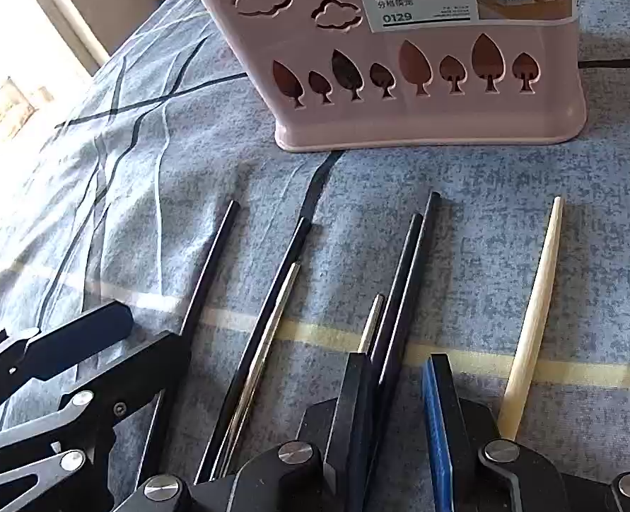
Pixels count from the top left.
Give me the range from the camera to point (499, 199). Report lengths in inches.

5.7

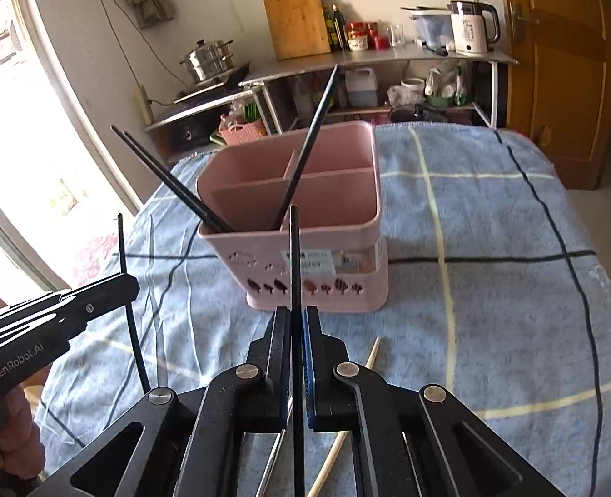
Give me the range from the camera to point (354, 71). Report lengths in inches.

47.8

